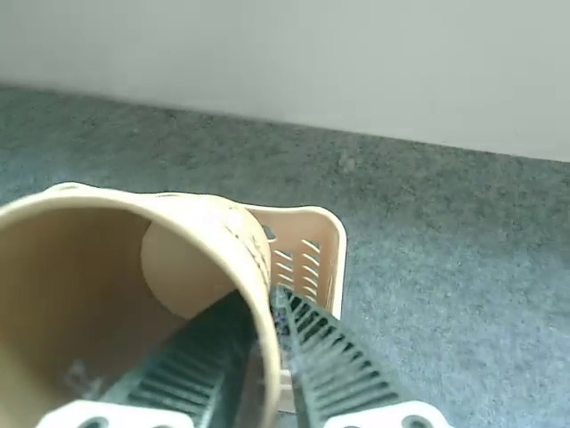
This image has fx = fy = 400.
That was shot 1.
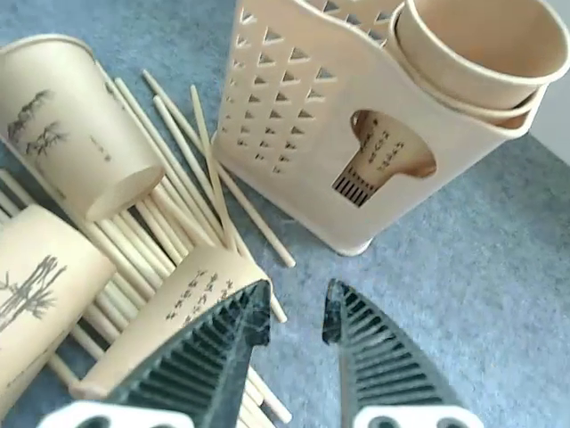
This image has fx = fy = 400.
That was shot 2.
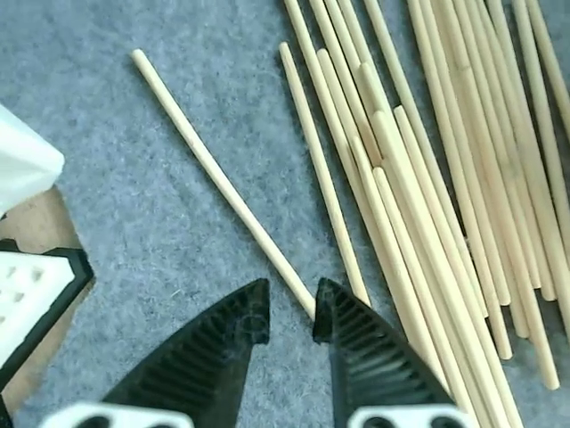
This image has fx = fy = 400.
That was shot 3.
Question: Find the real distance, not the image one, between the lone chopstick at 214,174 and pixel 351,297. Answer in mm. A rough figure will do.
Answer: About 92 millimetres.

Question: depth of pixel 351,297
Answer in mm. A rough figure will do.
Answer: About 116 millimetres.

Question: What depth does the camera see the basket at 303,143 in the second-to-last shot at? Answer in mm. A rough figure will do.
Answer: About 235 millimetres.

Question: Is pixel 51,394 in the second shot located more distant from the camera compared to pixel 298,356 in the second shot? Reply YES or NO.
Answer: NO.

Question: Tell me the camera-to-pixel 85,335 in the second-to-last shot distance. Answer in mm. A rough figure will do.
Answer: About 225 millimetres.

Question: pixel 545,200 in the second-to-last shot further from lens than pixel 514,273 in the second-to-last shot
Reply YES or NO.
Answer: YES.

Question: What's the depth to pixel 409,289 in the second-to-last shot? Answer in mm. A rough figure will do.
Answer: About 302 millimetres.

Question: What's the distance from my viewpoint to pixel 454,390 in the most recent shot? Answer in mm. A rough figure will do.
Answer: About 170 millimetres.

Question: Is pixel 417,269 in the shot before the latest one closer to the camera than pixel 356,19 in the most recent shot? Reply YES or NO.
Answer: NO.

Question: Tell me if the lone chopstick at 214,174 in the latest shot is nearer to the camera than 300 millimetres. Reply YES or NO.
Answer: YES.

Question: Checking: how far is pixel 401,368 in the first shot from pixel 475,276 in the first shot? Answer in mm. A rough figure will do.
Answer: About 101 millimetres.

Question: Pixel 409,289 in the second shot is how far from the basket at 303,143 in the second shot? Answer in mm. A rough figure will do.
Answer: About 144 millimetres.

